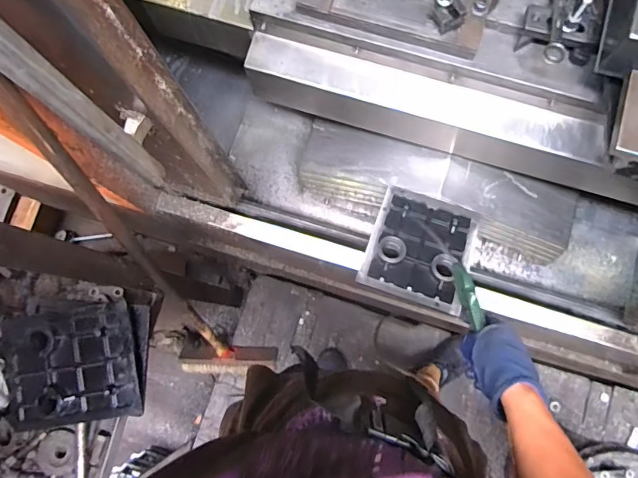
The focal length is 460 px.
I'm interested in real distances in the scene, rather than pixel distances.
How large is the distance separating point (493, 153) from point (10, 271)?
3.443ft

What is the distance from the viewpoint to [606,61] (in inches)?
26.19

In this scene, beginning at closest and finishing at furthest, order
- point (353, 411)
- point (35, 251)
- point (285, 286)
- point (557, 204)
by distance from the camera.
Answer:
1. point (353, 411)
2. point (35, 251)
3. point (557, 204)
4. point (285, 286)

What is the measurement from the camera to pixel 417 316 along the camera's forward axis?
44.87 inches

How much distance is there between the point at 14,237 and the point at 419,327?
1.07 m

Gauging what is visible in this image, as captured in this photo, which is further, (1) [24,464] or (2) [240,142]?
(2) [240,142]

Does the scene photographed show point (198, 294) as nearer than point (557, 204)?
No

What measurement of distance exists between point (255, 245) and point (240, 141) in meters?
0.31

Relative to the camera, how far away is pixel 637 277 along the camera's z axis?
3.596 ft

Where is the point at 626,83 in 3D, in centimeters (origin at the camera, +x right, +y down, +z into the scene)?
(45.8, -23.2, 66.3)

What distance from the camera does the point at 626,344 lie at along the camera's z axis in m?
0.85

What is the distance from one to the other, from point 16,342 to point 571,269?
1.22m

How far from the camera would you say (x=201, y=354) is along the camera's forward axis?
133.8 centimetres

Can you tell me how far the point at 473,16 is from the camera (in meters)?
0.79

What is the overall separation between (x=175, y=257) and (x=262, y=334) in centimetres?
35.9

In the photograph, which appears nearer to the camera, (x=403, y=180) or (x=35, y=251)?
(x=35, y=251)

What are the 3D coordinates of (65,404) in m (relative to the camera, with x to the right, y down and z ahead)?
(-0.460, 0.301, 0.848)

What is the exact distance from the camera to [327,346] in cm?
134.7

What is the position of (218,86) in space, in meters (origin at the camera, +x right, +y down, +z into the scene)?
(-0.282, -0.431, 1.303)

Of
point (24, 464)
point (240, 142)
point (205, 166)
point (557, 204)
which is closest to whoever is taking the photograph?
point (205, 166)

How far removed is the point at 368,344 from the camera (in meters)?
1.34

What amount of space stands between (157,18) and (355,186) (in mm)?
538

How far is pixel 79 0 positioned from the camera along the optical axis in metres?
0.42
